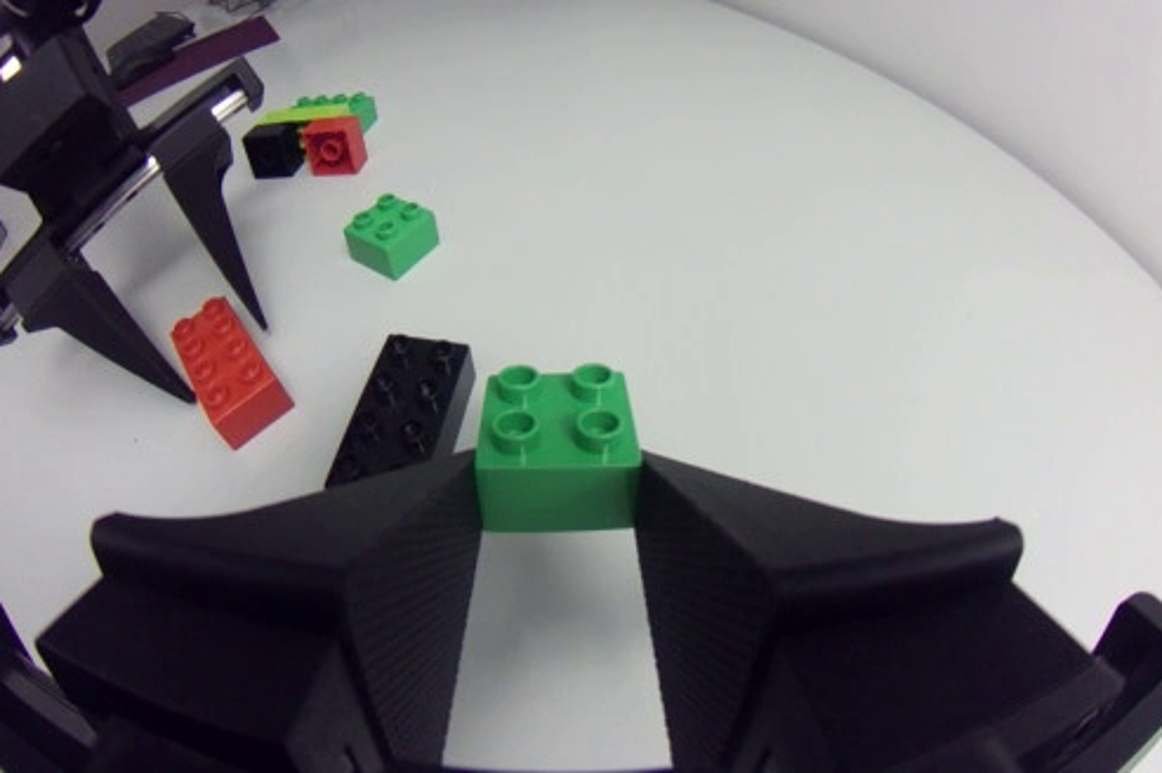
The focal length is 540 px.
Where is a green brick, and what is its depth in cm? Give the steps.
Pixel: (557, 444)
Endpoints: (476, 450), (636, 445)
Size in pixels = sqrt((636 - 476)^2 + (450 - 445)^2) = 160 px
Actual size ≈ 3.1 cm
Depth = focal length * actual size / size in pixels = 540 * 3.1 / 160 = 10.5 cm
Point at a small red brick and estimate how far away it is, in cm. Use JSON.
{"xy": [243, 397], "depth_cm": 16.5}
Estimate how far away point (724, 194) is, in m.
0.282
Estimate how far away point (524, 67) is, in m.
0.412
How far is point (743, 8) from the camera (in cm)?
59.7
